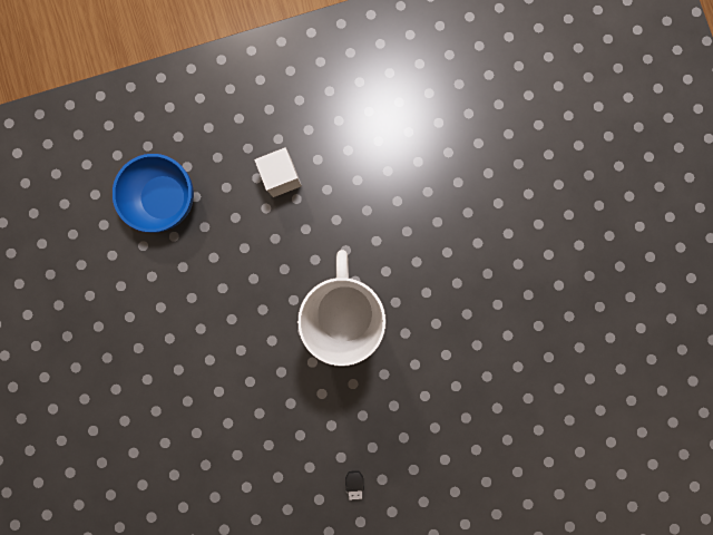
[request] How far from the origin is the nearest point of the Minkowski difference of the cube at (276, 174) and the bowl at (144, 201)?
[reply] 73 mm
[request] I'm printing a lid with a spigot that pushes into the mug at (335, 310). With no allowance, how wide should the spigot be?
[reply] 71 mm
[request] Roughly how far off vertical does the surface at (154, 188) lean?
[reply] 90 deg
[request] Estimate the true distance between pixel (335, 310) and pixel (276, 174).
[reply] 158 mm
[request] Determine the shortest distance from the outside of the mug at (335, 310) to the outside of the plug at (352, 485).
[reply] 137 mm
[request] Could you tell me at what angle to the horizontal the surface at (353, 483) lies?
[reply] 2 deg
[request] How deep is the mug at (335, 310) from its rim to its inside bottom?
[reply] 96 mm
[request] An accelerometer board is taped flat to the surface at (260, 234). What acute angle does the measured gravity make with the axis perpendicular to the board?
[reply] 0 deg
